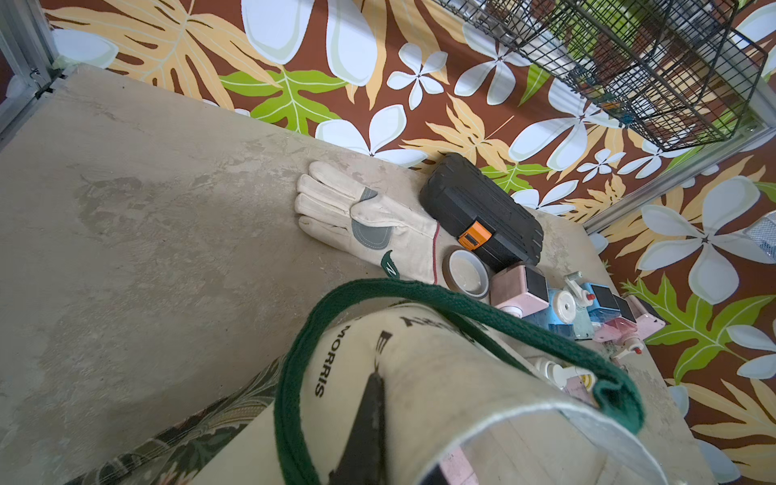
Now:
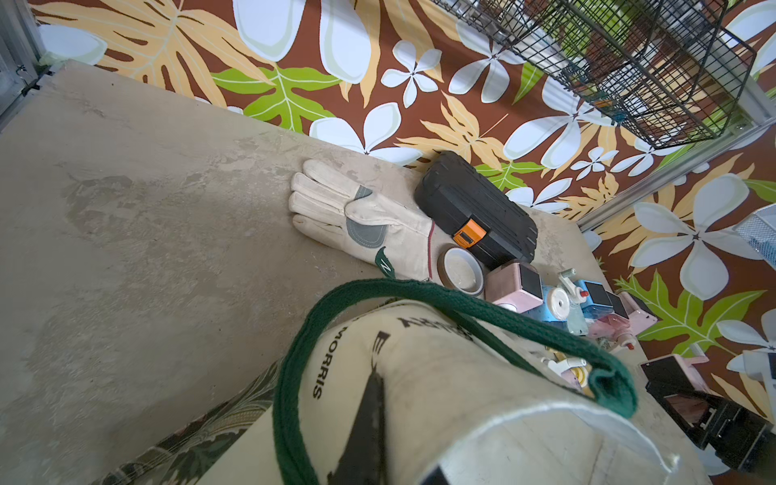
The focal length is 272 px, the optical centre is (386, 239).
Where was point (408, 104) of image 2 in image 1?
[413, 106]
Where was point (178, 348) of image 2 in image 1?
[185, 348]
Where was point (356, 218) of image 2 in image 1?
[361, 220]
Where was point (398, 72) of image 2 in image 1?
[404, 74]
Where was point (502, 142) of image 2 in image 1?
[508, 144]
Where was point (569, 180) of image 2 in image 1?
[575, 182]
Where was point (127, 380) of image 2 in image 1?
[136, 379]
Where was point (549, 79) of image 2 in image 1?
[556, 81]
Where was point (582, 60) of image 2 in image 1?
[589, 62]
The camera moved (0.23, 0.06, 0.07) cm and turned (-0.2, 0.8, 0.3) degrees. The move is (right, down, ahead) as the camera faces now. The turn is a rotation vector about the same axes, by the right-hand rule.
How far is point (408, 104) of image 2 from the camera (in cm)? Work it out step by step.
Match in image 1: (413, 106)
Lens distortion: small
Without the rotation = (413, 106) rotated by (0.2, -0.8, -0.3) degrees = (409, 105)
Disparity in x = 409 - 408 = 1 px, too small to triangulate
Depth by eye ≈ 47.2 cm
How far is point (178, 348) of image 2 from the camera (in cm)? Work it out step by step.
Match in image 1: (185, 348)
Lens distortion: small
Without the rotation = (185, 348) rotated by (0.2, -0.8, -0.3) degrees = (180, 349)
Disparity in x = 180 - 178 = 2 px, too small to triangulate
Depth by eye ≈ 26.0 cm
